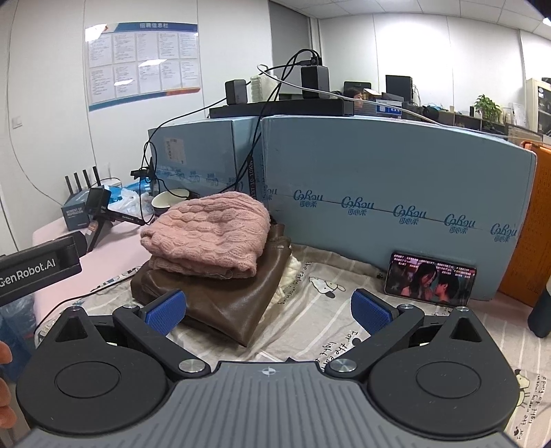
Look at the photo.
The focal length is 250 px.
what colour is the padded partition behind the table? It's a greyish blue.
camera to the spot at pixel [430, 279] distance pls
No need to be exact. 36 cm
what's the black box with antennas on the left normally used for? wireless networking
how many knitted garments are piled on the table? just one
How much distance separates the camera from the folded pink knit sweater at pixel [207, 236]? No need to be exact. 39 cm
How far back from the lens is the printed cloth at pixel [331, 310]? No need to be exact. 37 cm
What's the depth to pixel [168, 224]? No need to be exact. 42 cm
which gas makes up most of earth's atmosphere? nitrogen
